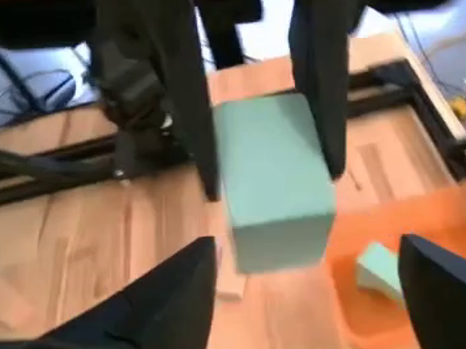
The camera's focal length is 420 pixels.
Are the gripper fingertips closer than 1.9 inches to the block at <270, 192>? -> yep
